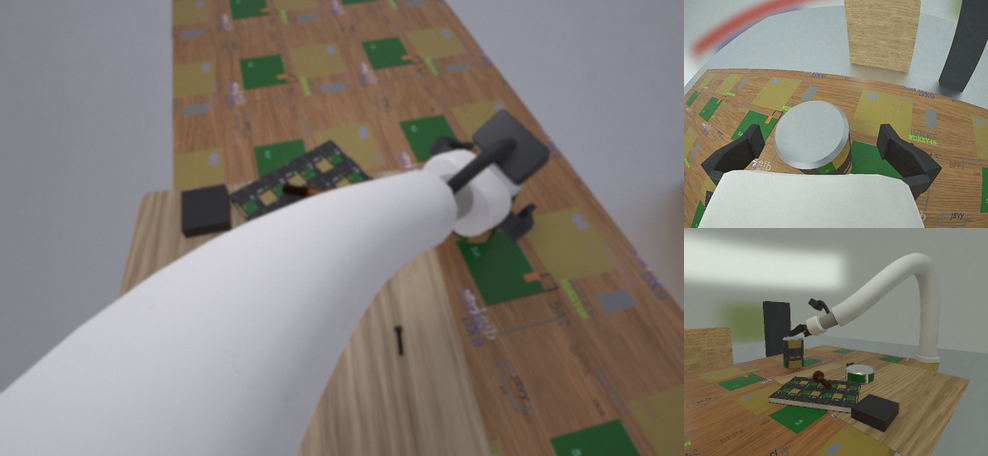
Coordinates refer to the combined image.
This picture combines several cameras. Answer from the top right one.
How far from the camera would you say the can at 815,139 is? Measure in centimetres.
12.2cm, roughly.
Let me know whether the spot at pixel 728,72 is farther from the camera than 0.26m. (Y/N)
Y.
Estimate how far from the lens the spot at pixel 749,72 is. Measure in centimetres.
It's 42.7cm away.
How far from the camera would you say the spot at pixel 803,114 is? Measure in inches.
I'd estimate 5.5in.
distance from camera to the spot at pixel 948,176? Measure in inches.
6.7in, roughly.
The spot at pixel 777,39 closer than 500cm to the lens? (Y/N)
Y.
